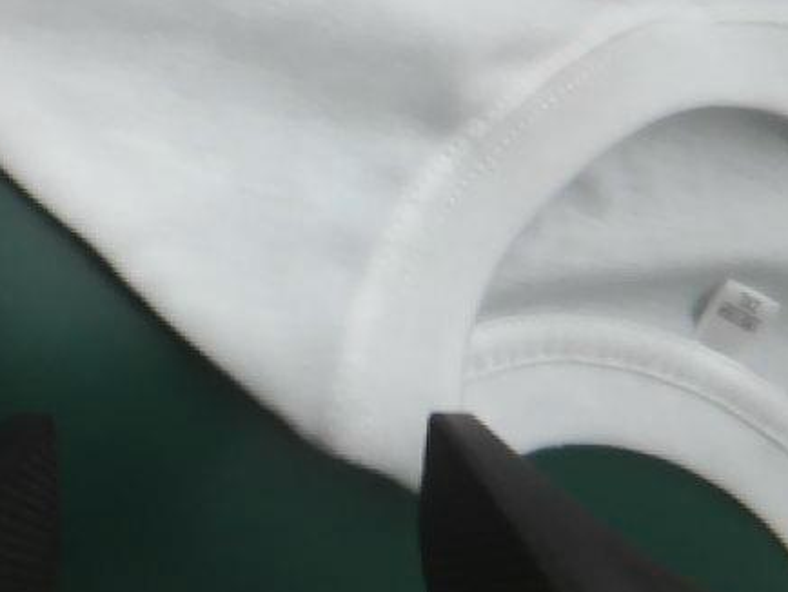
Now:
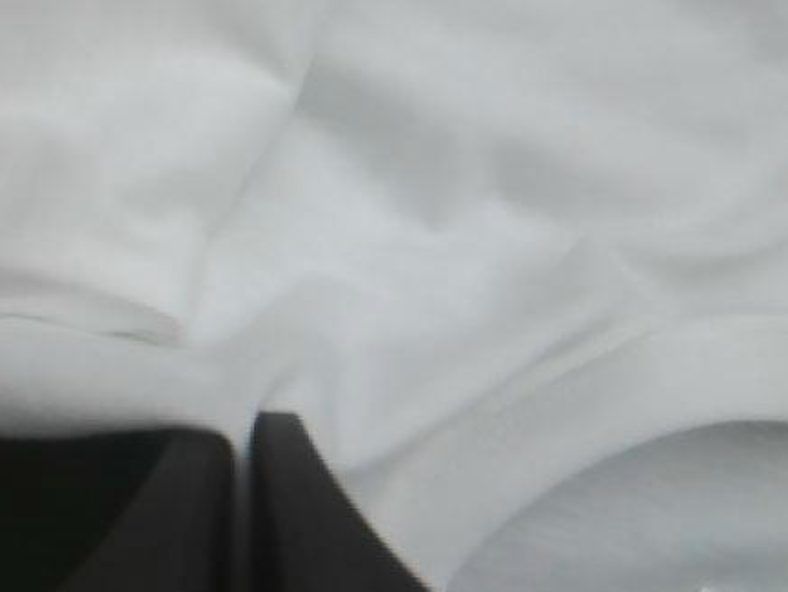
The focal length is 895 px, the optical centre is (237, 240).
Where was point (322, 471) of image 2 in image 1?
on the gripper
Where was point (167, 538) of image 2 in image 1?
on the gripper
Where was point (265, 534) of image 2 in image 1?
on the gripper
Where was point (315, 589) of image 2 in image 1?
on the gripper
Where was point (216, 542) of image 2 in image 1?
on the gripper
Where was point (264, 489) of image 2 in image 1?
on the gripper
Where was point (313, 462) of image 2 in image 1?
on the gripper
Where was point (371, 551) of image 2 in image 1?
on the gripper
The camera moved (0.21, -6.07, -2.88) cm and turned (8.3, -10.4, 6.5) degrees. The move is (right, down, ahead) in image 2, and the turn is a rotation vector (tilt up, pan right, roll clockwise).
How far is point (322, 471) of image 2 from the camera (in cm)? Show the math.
In image 1: it moves with the camera, so can't triangulate
Depth: about 9.8 cm
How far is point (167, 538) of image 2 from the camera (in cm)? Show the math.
In image 1: it moves with the camera, so can't triangulate
Depth: about 8.4 cm
